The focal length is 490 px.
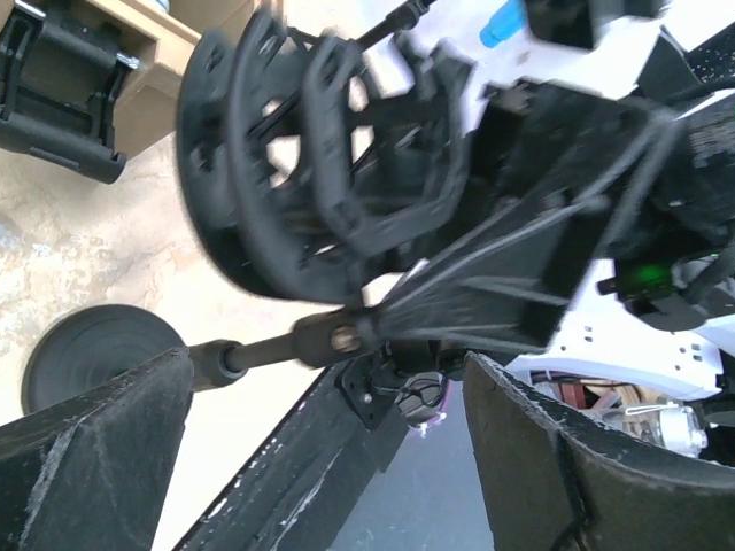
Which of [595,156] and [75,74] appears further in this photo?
[75,74]

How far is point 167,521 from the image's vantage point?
0.34 metres

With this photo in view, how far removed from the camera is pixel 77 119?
0.713 feet

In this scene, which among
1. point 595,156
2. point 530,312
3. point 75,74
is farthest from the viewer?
point 75,74

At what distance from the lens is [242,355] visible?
0.23 meters

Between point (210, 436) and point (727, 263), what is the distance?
0.36m

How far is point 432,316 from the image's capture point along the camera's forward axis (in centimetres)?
17.5

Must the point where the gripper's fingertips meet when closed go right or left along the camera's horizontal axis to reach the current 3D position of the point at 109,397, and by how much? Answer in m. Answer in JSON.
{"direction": "left", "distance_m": 0.041}

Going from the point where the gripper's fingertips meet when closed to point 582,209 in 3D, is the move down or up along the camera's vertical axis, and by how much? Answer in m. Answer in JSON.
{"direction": "up", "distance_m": 0.049}

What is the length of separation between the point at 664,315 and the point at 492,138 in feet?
0.54

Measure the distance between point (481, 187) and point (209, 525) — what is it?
0.31 m

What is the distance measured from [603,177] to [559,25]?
0.09 metres

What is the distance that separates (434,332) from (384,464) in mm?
371

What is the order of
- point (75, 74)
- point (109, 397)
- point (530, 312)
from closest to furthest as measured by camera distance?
point (109, 397)
point (530, 312)
point (75, 74)

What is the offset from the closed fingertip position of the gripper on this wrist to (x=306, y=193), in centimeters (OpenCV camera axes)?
(-0.7, -5.1, 0.4)

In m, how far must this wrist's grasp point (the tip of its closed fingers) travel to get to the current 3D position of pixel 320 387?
0.33

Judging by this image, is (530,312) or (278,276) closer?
(278,276)

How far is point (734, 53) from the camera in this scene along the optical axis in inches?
16.64

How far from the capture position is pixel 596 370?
430 mm

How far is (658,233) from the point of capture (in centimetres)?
28.0

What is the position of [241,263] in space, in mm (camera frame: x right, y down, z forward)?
(-42, -4, 164)

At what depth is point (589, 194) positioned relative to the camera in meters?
0.17

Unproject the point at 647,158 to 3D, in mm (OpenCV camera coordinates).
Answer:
(95, -40, 169)

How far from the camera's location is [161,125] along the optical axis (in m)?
0.30

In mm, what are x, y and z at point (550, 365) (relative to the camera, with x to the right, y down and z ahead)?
(163, 81, 443)

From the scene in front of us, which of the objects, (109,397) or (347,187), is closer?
(109,397)

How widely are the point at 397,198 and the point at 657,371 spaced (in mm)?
352
